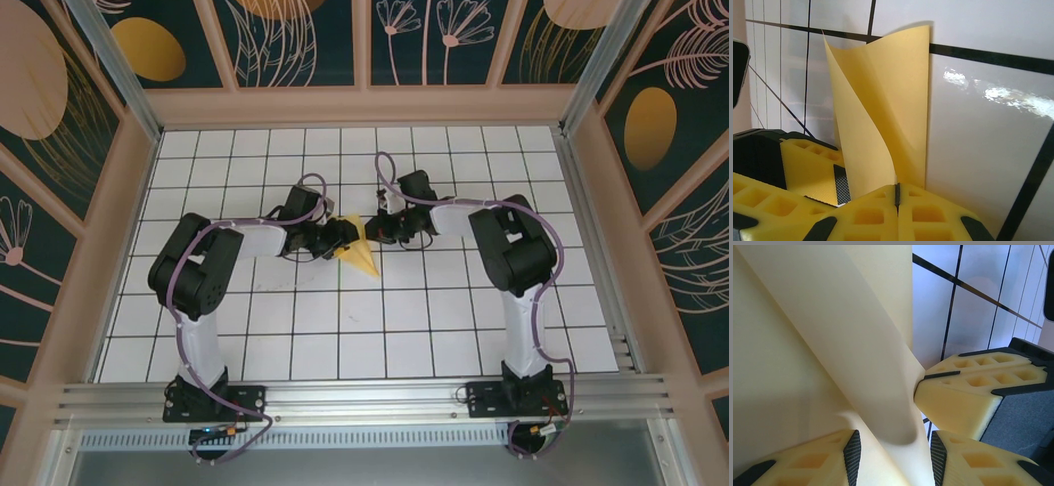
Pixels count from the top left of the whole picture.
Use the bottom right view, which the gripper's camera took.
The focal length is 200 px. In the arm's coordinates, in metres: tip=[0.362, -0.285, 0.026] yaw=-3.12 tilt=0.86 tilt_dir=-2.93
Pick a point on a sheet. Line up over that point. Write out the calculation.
Sheet: pixel (808, 345)
Where the gripper would land: (881, 430)
Gap right in the picture ≈ -0.028 m
Gap up in the picture ≈ 0.048 m
Picture right, in the arm's axes = (cos(yaw), sin(yaw)) = (cos(-3.12), sin(-3.12)) = (-1.000, -0.022)
Picture up, in the arm's axes = (-sin(yaw), cos(yaw)) = (0.022, -1.000)
Move = gap right × picture right + gap up × picture up = -0.028 × (-1.000, -0.022) + 0.048 × (0.022, -1.000) = (0.029, -0.047) m
Goal = tip + move = (0.362, -0.285) + (0.029, -0.047) = (0.391, -0.332) m
Distance to move = √(0.029² + (-0.047)²) = 0.055 m
Lined up to begin with (within 0.02 m)? 0.055 ≥ 0.02, so no
